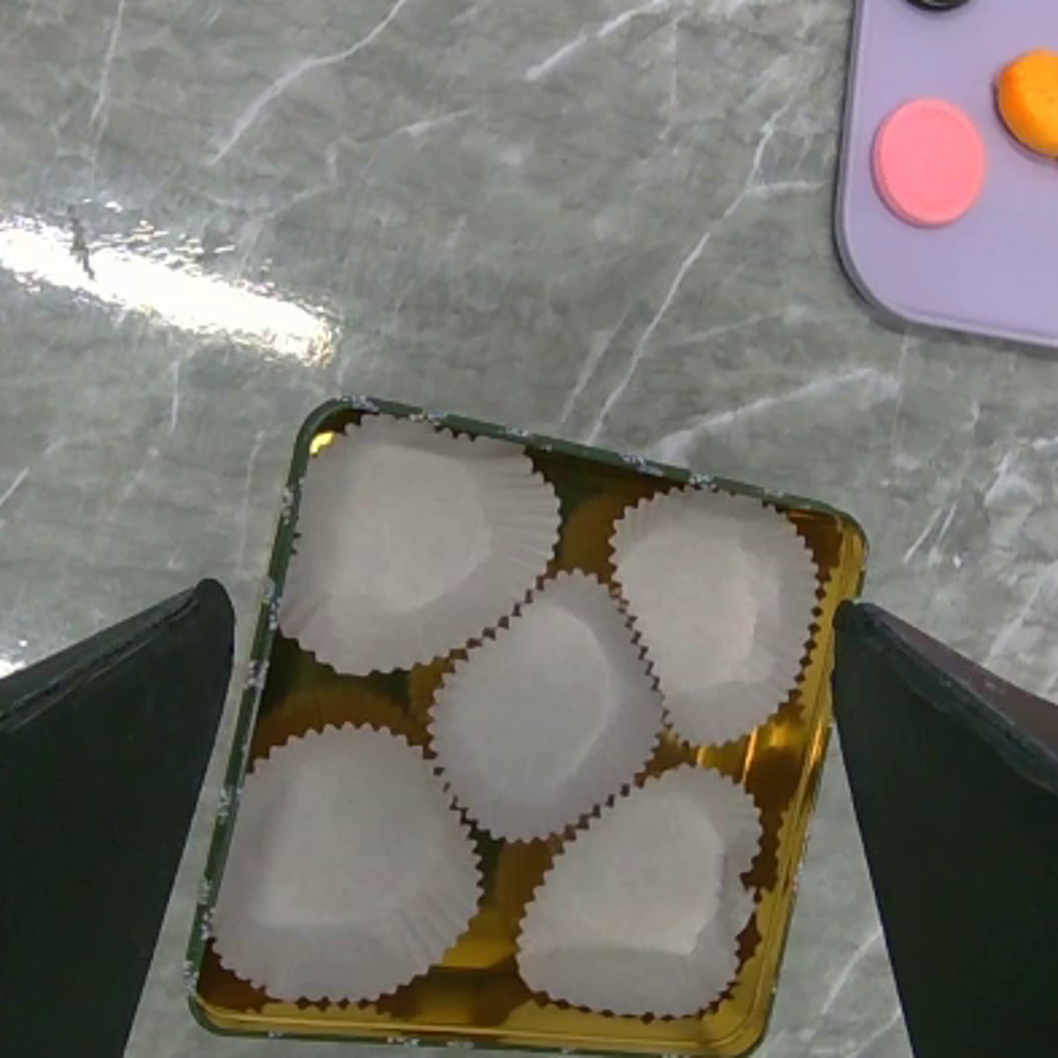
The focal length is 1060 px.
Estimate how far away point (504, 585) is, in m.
0.32
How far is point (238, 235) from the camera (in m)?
0.32
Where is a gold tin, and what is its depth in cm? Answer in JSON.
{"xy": [523, 1027], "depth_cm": 31.8}
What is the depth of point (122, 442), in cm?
31.0
